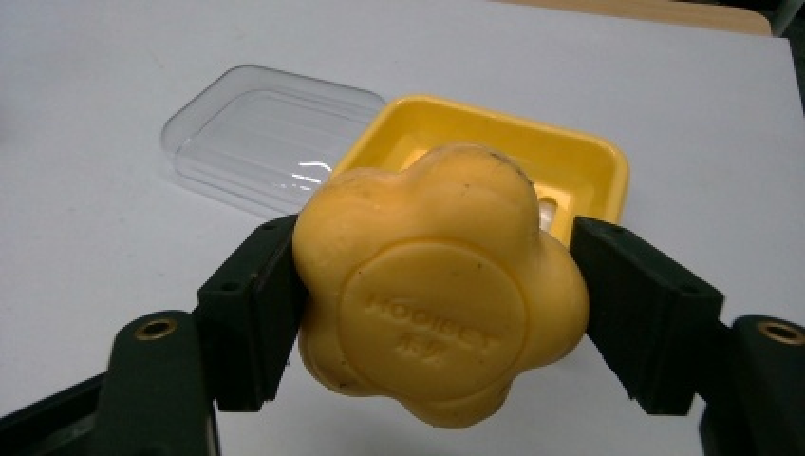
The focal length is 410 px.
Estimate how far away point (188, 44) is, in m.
0.356
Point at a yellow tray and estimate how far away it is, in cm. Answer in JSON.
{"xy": [574, 166], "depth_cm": 21.3}
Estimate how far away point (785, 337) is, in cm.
6.2
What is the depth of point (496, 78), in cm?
29.9
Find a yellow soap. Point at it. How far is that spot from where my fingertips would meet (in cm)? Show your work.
Where the fingertips would meet: pixel (434, 251), depth ≈ 11.2 cm
Yellow soap: pixel (449, 306), depth ≈ 7.3 cm
Ahead = object depth − fingertip depth = 7.3 − 11.2 = -3.9 cm
Right of the fingertips ≈ -0.1 cm
Down from the fingertips ≈ 0.7 cm
Total distance = √(ahead² + right² + down²) = √((-3.9)² + (-0.1)² + 0.7²) = 4.0 cm
